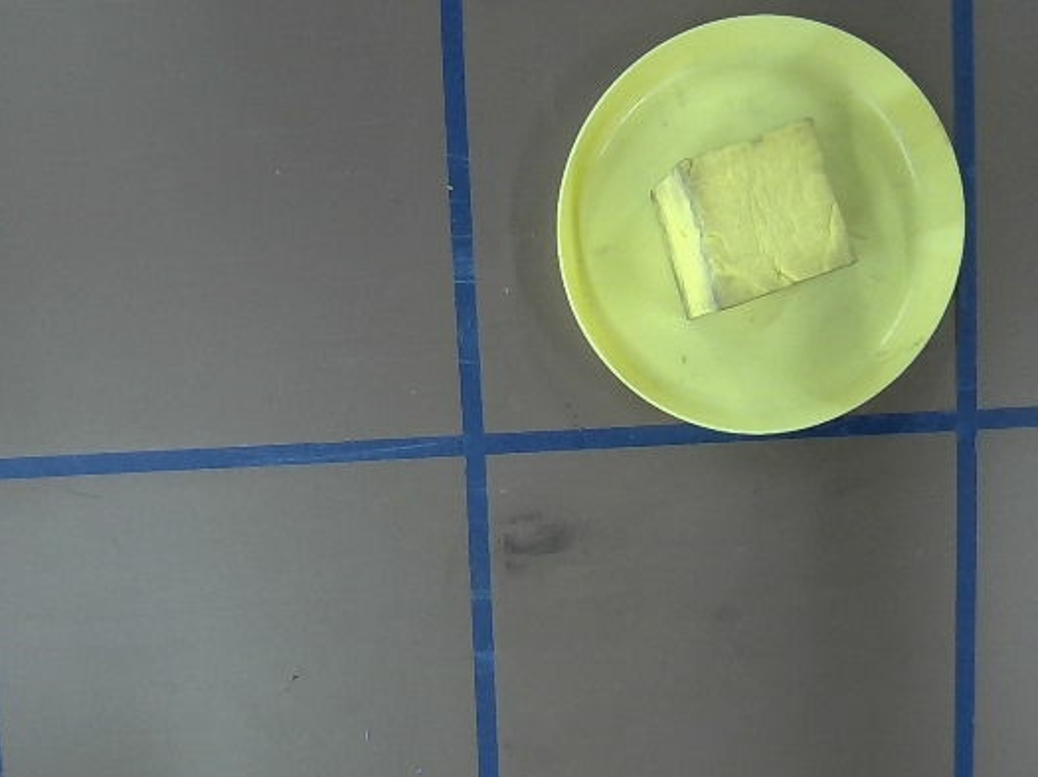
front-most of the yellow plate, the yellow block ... The yellow block.
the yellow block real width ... 3.0 inches.
